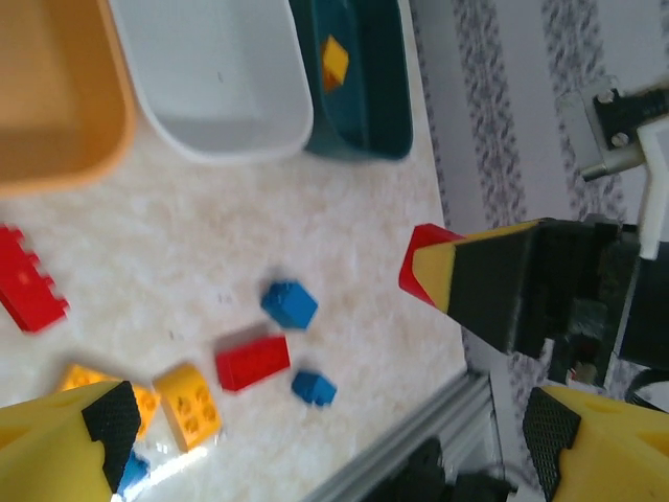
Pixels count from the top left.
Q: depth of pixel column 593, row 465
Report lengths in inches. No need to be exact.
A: It's roughly 3 inches from the lens.
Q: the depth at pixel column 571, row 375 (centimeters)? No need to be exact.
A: Depth: 17 centimeters.
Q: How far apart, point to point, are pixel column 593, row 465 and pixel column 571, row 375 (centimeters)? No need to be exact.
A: I'd say 11 centimeters.
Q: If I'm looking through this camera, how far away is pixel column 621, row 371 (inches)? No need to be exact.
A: About 24 inches from the camera.
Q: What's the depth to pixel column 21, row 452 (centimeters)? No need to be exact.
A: Pixel column 21, row 452 sits about 6 centimeters away.
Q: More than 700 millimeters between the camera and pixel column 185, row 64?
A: no
